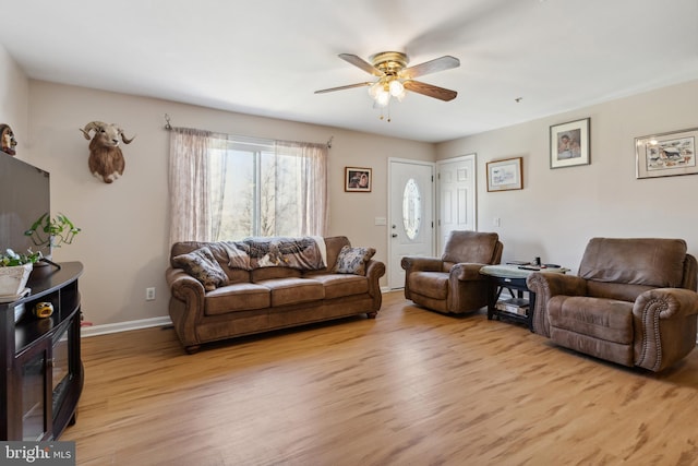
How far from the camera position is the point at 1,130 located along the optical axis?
242 centimetres

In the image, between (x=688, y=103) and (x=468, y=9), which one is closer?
(x=468, y=9)

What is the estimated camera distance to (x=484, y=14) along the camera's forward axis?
2211mm

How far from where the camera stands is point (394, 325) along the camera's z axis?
3.73 m

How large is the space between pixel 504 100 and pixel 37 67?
14.7 feet

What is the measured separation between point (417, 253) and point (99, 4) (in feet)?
15.9

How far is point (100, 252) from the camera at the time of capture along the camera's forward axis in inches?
137

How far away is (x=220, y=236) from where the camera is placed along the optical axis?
13.5 feet

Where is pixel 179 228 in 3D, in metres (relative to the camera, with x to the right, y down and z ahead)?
(-1.86, -0.05, 3.78)

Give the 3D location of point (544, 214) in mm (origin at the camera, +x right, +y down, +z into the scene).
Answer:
(2503, -237, 4406)

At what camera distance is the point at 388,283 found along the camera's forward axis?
5453 millimetres

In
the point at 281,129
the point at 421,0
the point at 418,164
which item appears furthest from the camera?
the point at 418,164

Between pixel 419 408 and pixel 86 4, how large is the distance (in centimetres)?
320

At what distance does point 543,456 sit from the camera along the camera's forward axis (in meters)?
1.65

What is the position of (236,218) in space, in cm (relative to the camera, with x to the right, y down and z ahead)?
(-138, -17, 421)

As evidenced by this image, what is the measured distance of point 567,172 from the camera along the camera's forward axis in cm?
416

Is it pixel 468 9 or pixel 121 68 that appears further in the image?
pixel 121 68

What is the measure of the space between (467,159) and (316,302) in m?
3.39

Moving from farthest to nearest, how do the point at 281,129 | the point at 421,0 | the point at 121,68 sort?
the point at 281,129 > the point at 121,68 > the point at 421,0

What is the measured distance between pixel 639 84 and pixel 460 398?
11.4 feet

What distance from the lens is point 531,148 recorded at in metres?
4.54

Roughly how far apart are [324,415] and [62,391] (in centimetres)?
144

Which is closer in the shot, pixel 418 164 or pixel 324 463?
pixel 324 463
